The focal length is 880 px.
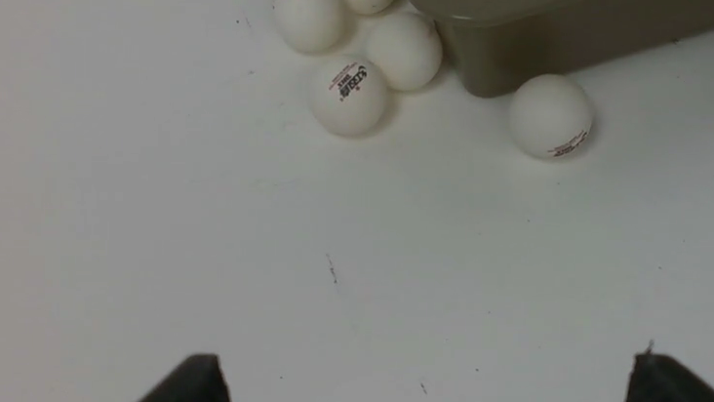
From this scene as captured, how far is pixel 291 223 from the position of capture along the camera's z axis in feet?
1.394

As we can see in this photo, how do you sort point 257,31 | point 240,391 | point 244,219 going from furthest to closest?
point 257,31, point 244,219, point 240,391

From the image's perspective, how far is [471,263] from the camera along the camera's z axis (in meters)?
0.402

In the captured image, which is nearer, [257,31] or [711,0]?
[711,0]

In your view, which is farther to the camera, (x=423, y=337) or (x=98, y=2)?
(x=98, y=2)

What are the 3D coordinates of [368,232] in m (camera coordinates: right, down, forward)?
(0.005, 0.015, 0.418)

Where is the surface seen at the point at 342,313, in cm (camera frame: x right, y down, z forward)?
(-0.6, 5.0, 39.3)

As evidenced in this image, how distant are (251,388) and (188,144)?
144mm

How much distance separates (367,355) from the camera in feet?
1.247

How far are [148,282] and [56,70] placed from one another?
0.159 metres

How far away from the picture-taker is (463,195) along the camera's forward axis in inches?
16.77

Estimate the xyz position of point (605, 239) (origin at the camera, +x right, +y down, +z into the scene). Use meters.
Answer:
(0.115, 0.018, 0.404)

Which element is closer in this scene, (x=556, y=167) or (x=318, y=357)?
(x=318, y=357)

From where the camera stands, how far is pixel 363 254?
0.411 m

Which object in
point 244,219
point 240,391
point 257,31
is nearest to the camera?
point 240,391

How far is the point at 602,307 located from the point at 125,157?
249 millimetres

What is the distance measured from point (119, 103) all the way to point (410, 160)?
0.533 ft

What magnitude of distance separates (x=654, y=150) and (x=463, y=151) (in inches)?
3.72

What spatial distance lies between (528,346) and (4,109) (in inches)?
12.04

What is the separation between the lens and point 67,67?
50.2 centimetres

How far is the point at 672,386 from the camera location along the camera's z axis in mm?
102

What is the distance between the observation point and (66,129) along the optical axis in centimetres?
47.5

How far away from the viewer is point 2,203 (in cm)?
44.7
